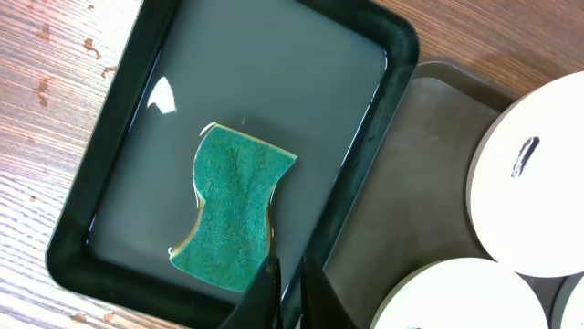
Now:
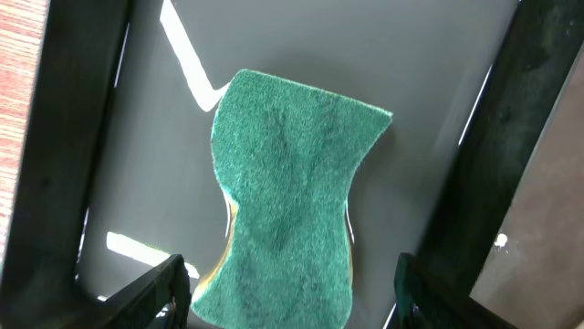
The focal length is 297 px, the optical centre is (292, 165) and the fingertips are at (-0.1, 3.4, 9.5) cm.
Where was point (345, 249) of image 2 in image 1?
[264, 230]
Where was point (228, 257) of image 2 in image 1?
[196, 231]
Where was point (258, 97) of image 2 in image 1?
[223, 142]
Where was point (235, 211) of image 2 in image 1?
[203, 204]
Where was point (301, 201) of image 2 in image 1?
[242, 201]
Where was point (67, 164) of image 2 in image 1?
[99, 169]
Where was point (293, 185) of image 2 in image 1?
[238, 192]
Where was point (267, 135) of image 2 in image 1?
[226, 163]
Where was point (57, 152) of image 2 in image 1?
[95, 162]
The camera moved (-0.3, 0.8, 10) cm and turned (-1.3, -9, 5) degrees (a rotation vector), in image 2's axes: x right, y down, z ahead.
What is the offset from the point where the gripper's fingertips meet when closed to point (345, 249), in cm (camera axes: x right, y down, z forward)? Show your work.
Same point in image 1: (264, 230)
Lens distortion: small
Corrected for the turn = (264, 230) rotated by (1.3, 9, -5) degrees = (316, 223)
Disparity in x = 316 − 345 = -29 px
Pixels from centre = 316 − 292 = 24 px
Depth = (focal length × move right − pixels from centre × move ahead) / disparity = (297 × (-0.3) − 24 × 10) / (-29) = (-89.1 − 240) / (-29) = -329.1 / (-29) = 11.3 cm
Right of the camera = (x − centre x) × depth / focal length = (345 − 292) × 11.3 / 297 = 2.0 cm
Down from the camera = (y − centre y) × depth / focal length = (249 − 165) × 11.3 / 297 = 3.2 cm
Offset = (right, down, depth) − fingertips = (2.0, 3.2, 11.3) − (-0.1, 3.4, 9.5) = (2.1, -0.2, 1.8) cm
If I closed now, would that point be between the fingertips? no
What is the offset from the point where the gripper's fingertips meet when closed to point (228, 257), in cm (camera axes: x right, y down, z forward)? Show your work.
Same point in image 1: (196, 231)
Lens distortion: small
Corrected for the turn = (196, 231) rotated by (1.3, 9, -5) degrees = (251, 228)
Disparity in y = 228 − 257 = -29 px
Pixels from centre = 228 − 165 = 63 px
Depth = (focal length × move down − pixels from centre × move ahead) / disparity = (297 × 0.8 − 63 × 10) / (-29) = (237.6 − 630) / (-29) = -392.4 / (-29) = 13.5 cm
Right of the camera = (x − centre x) × depth / focal length = (228 − 292) × 13.5 / 297 = -2.9 cm
Down from the camera = (y − centre y) × depth / focal length = (257 − 165) × 13.5 / 297 = 4.2 cm
Offset = (right, down, depth) − fingertips = (-2.9, 4.2, 13.5) − (-0.1, 3.4, 9.5) = (-2.8, 0.8, 4.0) cm
If I closed now, would that point be between the fingertips? no
